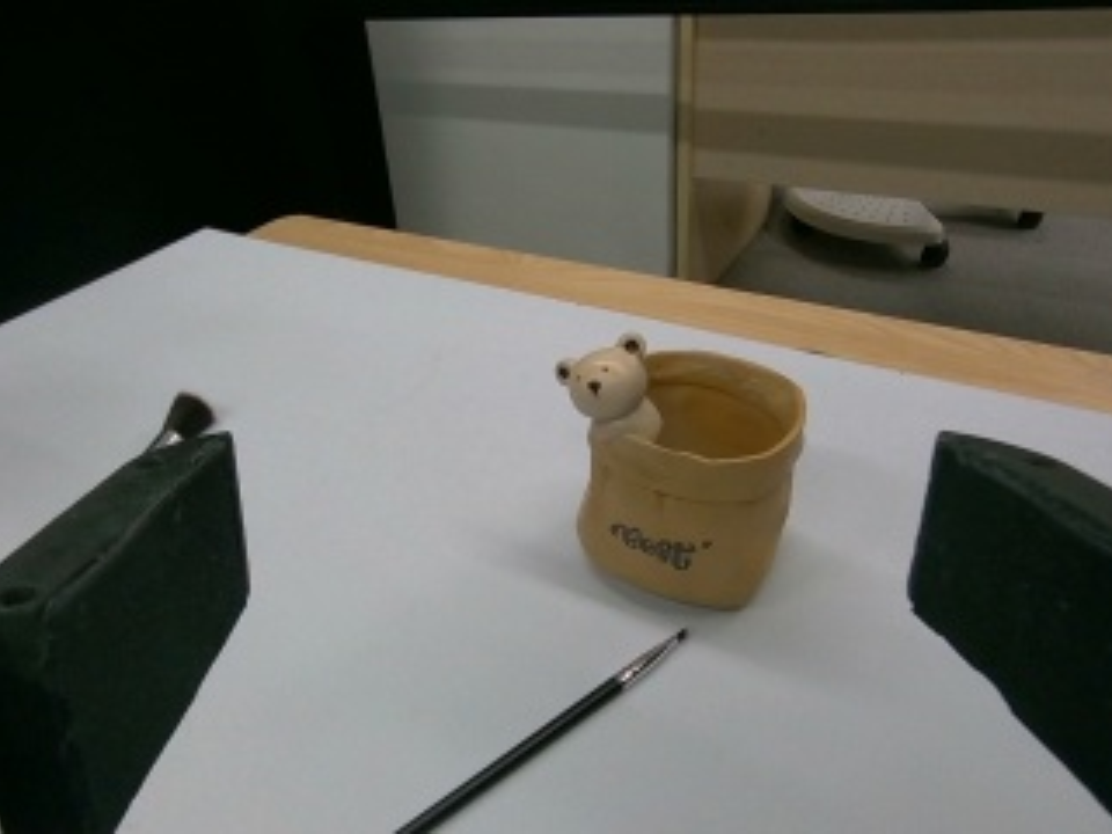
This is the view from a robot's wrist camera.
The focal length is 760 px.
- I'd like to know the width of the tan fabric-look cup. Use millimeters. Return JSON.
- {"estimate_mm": 69}
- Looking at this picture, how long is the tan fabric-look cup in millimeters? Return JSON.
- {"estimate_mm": 97}
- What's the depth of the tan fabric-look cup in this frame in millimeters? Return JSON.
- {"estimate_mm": 265}
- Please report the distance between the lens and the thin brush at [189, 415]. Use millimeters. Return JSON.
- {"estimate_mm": 424}
